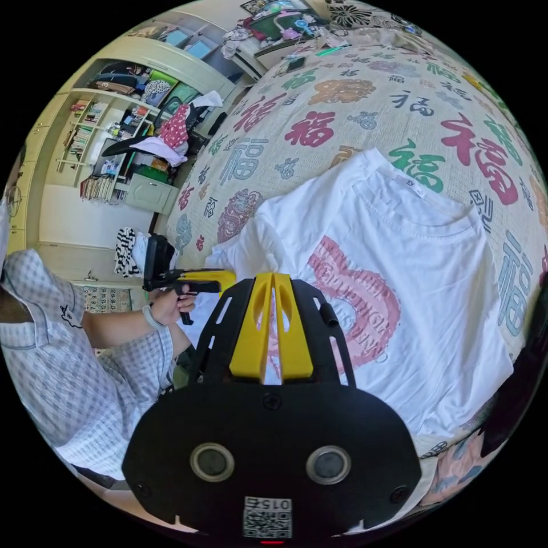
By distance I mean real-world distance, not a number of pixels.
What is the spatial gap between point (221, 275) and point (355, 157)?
23.5cm

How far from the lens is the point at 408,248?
0.360 feet

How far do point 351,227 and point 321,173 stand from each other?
85mm

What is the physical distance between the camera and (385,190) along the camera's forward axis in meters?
0.123

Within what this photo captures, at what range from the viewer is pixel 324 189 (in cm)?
16.2

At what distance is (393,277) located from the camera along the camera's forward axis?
11.6 centimetres

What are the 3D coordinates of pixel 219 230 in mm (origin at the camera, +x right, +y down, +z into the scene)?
(-94, -87, 272)

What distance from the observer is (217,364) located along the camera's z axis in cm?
6.1

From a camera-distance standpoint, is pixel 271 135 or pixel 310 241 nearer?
pixel 310 241

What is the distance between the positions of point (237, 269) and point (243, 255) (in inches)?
0.85

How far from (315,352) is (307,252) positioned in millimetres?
122

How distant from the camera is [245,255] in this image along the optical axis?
0.729ft

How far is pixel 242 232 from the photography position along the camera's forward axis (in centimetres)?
23.1

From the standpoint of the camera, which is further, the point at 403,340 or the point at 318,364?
the point at 403,340

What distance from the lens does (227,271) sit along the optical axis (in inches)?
9.31

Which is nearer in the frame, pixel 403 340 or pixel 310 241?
pixel 403 340

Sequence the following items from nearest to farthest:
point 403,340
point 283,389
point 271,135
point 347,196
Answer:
point 283,389, point 403,340, point 347,196, point 271,135

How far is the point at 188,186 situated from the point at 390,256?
0.551 m

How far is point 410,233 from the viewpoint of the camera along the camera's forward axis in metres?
0.108

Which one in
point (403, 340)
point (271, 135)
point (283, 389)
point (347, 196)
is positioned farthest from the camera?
point (271, 135)

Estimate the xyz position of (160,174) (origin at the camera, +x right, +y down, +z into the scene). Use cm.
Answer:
(-167.4, -156.0, 177.2)

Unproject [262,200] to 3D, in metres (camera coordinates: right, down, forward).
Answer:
(-0.013, -0.114, 0.217)

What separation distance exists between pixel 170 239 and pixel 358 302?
1.693 ft
